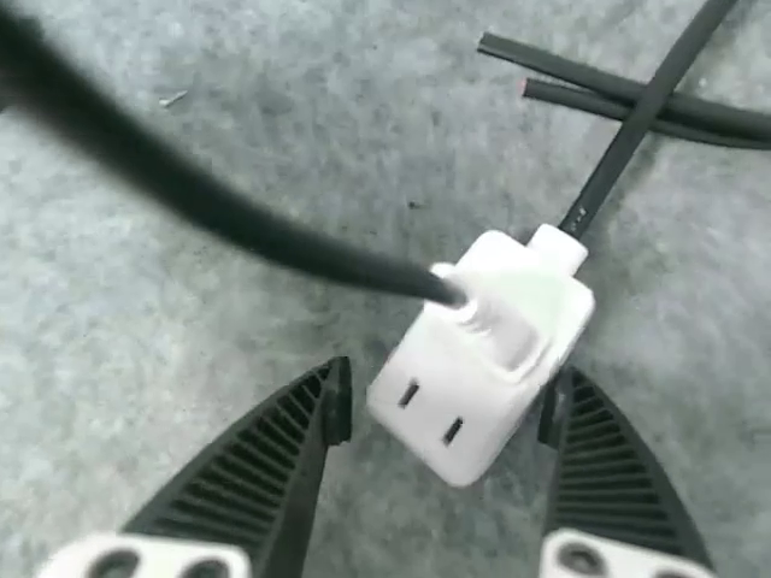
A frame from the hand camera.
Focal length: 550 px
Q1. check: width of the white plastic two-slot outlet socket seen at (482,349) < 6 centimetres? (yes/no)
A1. yes

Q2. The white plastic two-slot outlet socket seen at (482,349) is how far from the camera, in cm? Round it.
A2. 11 centimetres

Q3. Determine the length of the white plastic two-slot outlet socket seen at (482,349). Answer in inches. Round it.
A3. 2 inches

